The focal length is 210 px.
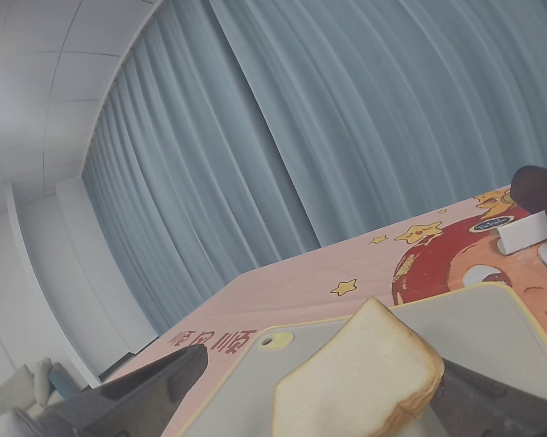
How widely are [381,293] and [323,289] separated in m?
0.10

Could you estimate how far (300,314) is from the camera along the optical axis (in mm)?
239

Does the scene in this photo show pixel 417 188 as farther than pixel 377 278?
Yes

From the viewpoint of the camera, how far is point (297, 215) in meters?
1.04

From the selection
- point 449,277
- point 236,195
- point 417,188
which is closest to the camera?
point 449,277

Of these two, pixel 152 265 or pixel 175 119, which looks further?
pixel 152 265

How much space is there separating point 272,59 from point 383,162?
0.75m

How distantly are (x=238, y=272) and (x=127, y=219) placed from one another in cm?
156.9

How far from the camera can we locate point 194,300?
5.908ft

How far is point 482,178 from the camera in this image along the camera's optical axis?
585mm

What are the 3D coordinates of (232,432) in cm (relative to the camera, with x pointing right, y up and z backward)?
(-3.6, -15.0, -10.4)

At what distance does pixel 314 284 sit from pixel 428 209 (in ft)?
2.43

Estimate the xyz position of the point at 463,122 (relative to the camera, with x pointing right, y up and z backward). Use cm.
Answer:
(71.0, 40.9, -58.3)

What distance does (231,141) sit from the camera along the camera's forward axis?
1.15 metres

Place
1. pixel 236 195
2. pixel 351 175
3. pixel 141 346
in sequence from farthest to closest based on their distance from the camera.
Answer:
1. pixel 141 346
2. pixel 236 195
3. pixel 351 175

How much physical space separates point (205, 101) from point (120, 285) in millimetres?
2906

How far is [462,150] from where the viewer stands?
0.61 metres

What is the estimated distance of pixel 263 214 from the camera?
1.16 m

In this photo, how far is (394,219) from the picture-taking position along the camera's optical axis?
84.0cm

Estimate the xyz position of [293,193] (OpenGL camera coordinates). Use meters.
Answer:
(0.098, 0.126, -1.033)

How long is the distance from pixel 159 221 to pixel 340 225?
1513mm

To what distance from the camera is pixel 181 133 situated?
1.36 meters

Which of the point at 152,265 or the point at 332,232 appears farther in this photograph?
the point at 152,265
